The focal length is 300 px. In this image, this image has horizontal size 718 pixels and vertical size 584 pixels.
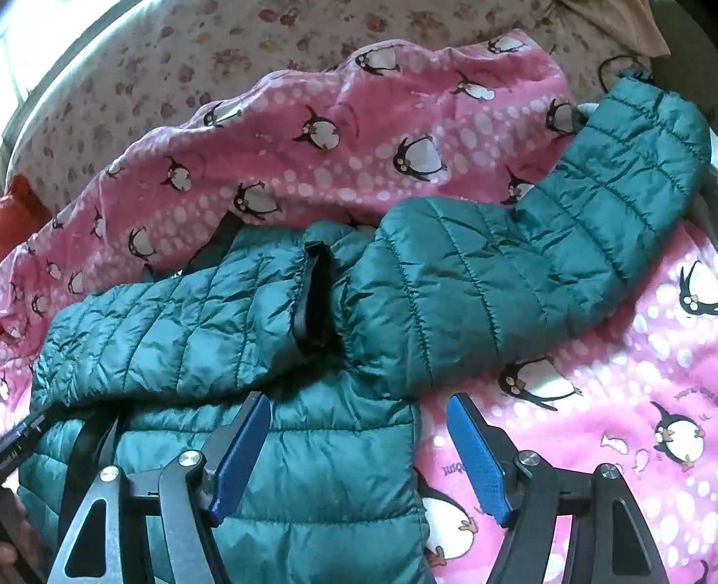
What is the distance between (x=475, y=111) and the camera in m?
0.266

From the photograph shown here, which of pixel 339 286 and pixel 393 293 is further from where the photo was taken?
pixel 339 286

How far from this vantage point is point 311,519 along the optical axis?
4.16 inches

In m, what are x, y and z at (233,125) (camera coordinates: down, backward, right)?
(-0.182, -0.269, -0.133)

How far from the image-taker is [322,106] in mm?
281

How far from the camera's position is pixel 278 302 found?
18.0 centimetres

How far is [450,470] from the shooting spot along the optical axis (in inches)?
5.31

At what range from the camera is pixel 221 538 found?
0.099m

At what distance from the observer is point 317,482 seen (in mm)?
119

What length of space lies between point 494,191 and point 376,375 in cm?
24.0

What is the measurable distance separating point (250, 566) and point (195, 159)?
1.271 ft

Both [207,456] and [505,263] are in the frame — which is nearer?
[207,456]

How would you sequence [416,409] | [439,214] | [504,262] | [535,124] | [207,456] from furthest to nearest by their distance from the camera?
1. [535,124]
2. [439,214]
3. [504,262]
4. [416,409]
5. [207,456]

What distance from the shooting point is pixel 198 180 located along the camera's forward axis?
12.23 inches

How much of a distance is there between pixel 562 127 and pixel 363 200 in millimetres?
254

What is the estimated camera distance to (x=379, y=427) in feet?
0.459

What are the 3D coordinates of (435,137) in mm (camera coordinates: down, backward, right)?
(-165, -283, 80)

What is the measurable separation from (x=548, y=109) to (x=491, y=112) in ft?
0.235

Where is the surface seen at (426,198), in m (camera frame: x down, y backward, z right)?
(-0.083, -0.251, 0.059)

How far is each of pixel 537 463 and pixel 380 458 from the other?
0.261 ft

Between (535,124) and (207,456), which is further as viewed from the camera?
(535,124)

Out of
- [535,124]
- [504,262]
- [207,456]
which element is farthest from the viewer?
[535,124]

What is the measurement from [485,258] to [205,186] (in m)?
0.313
